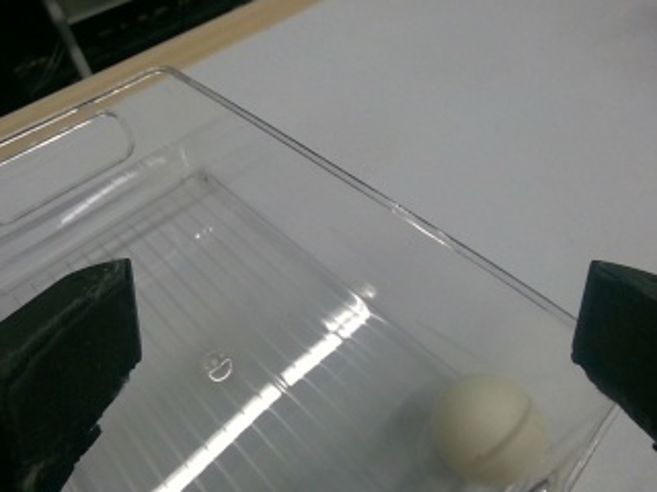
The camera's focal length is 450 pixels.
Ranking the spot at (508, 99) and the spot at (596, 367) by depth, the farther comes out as the spot at (508, 99).
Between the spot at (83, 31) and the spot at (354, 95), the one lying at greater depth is the spot at (83, 31).
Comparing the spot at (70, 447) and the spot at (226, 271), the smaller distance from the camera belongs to the spot at (70, 447).
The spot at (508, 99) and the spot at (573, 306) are 7.2 inches apart.
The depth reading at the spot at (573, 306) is 9.2 inches.
